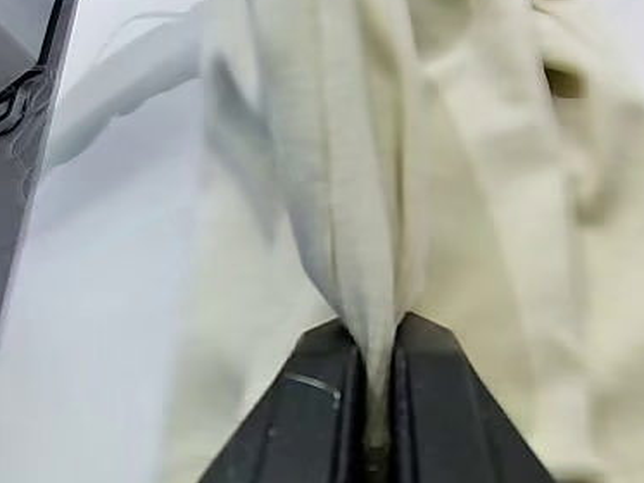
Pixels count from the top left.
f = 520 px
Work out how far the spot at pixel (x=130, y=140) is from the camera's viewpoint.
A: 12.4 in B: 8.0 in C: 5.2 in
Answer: A
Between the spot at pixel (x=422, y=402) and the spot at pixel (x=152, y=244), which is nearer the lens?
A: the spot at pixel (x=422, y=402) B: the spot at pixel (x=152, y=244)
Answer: A
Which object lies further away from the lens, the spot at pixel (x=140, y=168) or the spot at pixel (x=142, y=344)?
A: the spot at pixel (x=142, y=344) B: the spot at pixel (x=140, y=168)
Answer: B
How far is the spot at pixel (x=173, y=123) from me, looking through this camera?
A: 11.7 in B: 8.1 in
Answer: A
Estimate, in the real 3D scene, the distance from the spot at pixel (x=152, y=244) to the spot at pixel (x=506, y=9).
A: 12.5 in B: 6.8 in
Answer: B
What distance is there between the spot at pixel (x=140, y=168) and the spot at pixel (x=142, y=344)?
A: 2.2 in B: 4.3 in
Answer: B
